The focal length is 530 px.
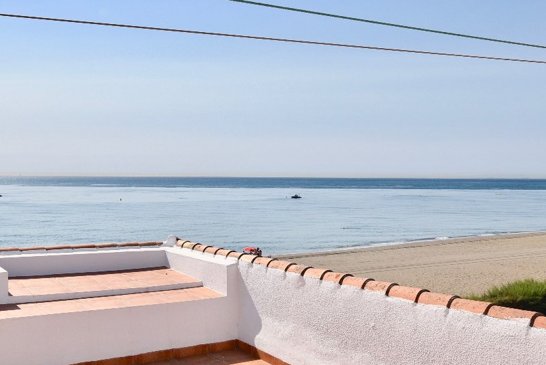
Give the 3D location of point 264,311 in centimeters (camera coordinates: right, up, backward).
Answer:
(-11, -145, -608)

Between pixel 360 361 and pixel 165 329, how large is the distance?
224 cm

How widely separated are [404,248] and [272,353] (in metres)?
29.0

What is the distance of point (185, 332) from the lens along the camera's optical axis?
6.08 meters

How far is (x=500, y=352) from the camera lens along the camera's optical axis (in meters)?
3.77

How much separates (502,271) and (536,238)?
1477 cm

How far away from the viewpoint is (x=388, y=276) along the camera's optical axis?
24.2 metres

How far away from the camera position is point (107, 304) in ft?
19.0

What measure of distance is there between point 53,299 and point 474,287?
738 inches

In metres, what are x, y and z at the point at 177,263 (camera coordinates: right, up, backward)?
(-1.42, -1.20, -7.82)

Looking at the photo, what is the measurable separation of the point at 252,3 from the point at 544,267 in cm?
2468

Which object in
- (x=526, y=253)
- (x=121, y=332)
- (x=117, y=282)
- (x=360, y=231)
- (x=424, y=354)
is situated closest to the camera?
(x=424, y=354)

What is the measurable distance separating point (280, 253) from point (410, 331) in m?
27.5

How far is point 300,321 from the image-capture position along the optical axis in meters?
5.54

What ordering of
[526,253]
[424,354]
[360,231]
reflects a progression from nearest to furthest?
[424,354] → [526,253] → [360,231]

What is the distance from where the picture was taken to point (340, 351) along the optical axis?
5060 mm

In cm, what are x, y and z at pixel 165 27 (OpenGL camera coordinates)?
(-103, 148, -497)

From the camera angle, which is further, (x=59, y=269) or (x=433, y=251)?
(x=433, y=251)

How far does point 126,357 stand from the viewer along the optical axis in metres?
5.69

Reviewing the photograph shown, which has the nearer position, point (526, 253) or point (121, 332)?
point (121, 332)

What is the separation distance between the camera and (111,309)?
5555mm

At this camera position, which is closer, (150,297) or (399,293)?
(399,293)

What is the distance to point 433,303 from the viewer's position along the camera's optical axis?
14.0 feet
